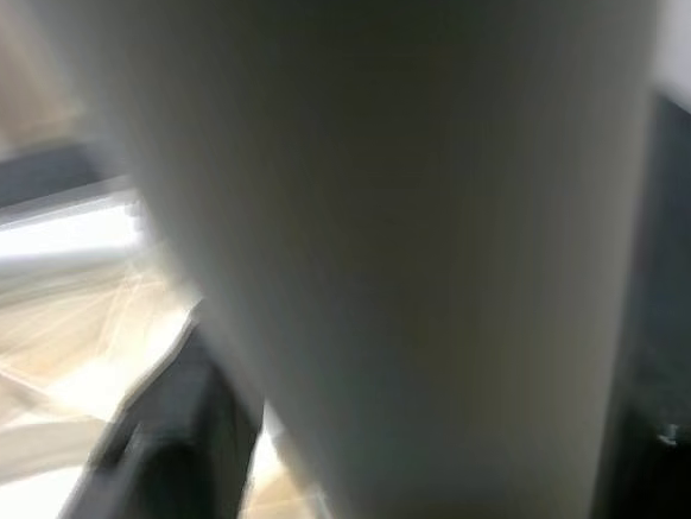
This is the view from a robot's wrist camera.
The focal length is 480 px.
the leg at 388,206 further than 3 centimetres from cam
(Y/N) Y
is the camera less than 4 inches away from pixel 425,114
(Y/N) Y
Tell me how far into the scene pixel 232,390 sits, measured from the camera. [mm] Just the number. 70
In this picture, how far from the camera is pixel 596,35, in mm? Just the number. 39
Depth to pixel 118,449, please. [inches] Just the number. 2.4
